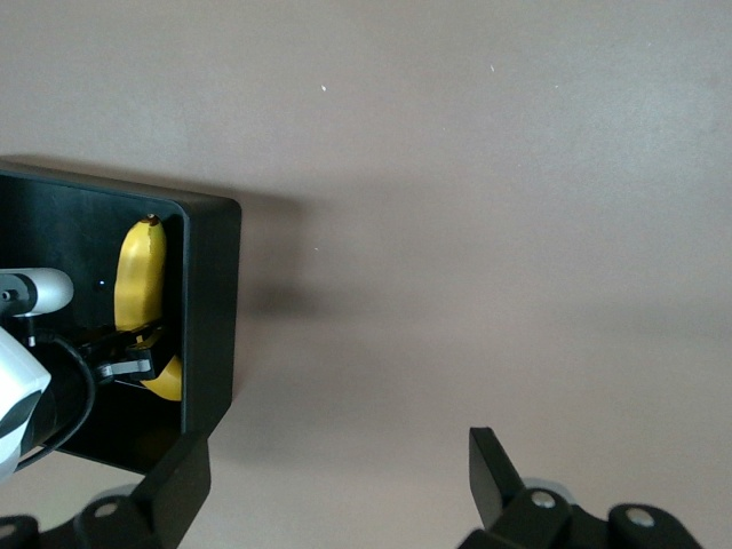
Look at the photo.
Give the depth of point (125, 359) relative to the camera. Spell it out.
Three hundred forty-one millimetres
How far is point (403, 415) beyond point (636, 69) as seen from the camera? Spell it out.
One hundred nine millimetres
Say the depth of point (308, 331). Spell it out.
Four hundred twenty-four millimetres
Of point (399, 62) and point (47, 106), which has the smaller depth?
Point (399, 62)
